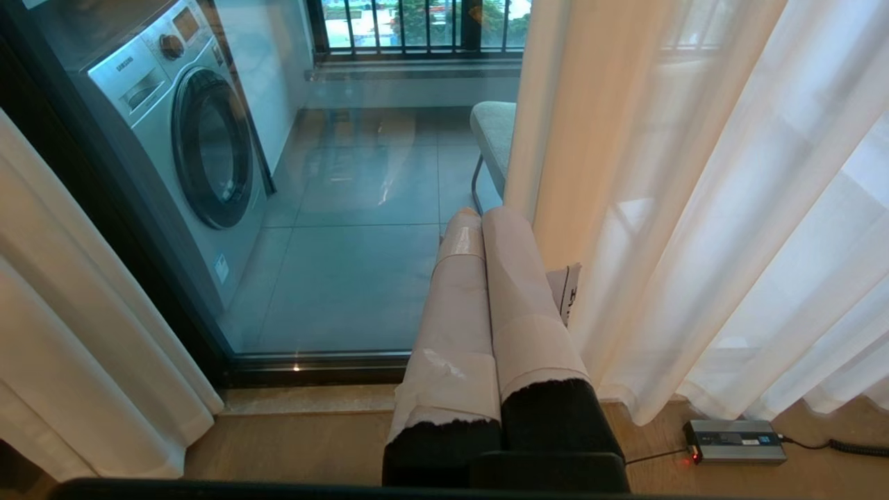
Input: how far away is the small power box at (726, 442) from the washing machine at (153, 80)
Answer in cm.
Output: 150.7 cm
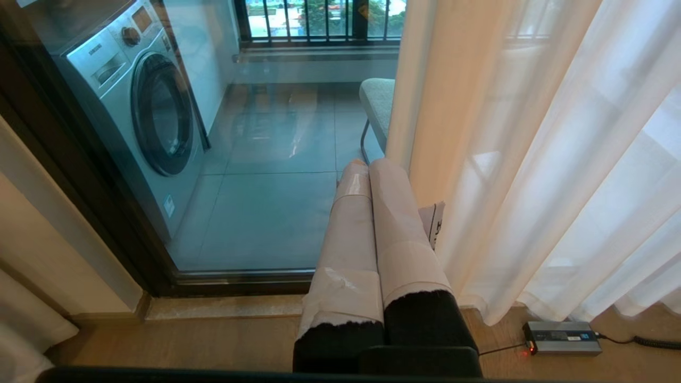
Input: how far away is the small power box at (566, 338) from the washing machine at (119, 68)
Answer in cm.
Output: 152.7 cm
